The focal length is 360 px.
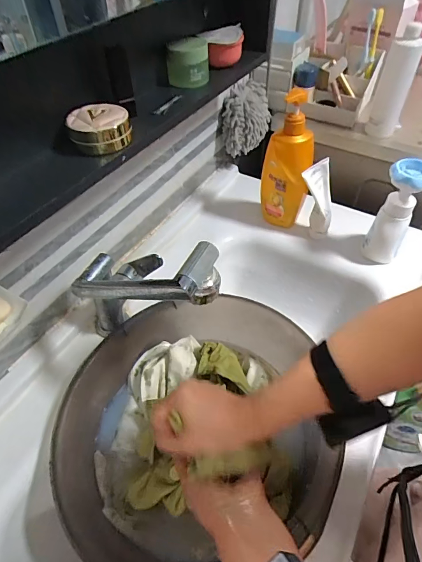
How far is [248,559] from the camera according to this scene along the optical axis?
28.5 centimetres

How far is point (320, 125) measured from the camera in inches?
31.93

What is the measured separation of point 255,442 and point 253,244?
474mm

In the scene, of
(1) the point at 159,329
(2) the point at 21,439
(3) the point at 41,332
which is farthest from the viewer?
(1) the point at 159,329

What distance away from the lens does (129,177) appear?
0.608 meters

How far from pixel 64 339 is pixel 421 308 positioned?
498 millimetres

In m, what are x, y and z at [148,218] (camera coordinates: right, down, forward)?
(-0.122, -0.122, 0.695)

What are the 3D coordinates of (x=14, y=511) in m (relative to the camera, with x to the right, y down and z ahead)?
(-0.255, 0.299, 0.465)

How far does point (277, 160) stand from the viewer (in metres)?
0.660

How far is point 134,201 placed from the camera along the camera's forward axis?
25.25 inches

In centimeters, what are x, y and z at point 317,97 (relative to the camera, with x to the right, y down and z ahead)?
(24.5, -42.4, 82.9)

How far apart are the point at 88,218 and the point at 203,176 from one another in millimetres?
345

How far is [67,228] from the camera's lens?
20.77 inches

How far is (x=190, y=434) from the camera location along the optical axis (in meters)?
0.354

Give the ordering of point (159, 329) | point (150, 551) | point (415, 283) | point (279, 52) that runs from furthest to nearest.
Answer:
point (279, 52)
point (415, 283)
point (159, 329)
point (150, 551)

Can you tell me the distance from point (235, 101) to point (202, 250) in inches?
19.85

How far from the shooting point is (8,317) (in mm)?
426

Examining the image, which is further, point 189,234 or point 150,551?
point 189,234

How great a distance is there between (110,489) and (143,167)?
0.505 meters

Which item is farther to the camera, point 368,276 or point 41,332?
point 368,276

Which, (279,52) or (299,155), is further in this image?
(279,52)

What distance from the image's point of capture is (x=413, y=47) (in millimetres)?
657

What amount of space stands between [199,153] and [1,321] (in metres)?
0.530
